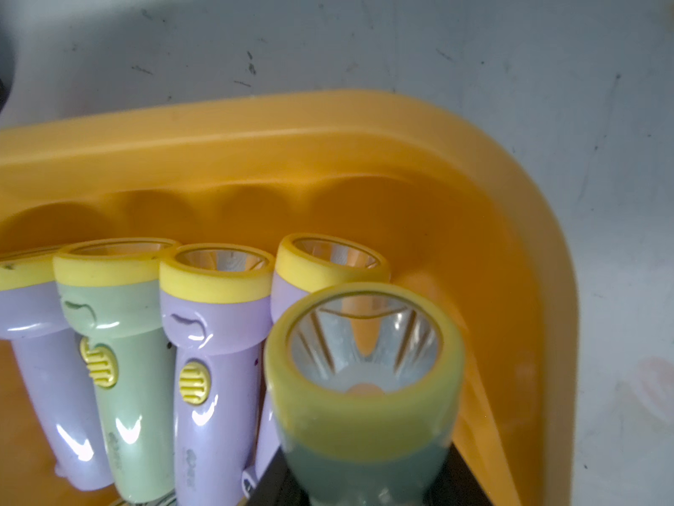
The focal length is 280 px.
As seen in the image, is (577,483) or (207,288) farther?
(577,483)

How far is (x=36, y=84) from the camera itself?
0.17 metres

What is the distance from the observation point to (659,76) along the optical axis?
10.4 cm

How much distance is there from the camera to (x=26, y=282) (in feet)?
0.43

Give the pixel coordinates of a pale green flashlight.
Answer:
[366, 394]

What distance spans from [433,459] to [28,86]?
24.8cm

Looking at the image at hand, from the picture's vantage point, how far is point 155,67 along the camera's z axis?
5.94 inches

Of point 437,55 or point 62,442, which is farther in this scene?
point 62,442

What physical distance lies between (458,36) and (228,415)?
6.94 inches

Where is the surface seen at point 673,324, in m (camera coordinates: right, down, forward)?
(0.153, 0.030, 0.117)

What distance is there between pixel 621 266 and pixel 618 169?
0.131 ft

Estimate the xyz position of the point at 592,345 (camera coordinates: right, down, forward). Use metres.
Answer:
(0.123, 0.041, 0.126)

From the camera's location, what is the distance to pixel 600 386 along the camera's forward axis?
0.421ft

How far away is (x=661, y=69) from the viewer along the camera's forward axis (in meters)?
0.10

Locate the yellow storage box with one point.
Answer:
(256, 131)

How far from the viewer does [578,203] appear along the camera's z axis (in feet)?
0.39

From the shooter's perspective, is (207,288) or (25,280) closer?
(207,288)

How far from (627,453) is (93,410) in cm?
27.4

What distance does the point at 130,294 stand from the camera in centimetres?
12.1
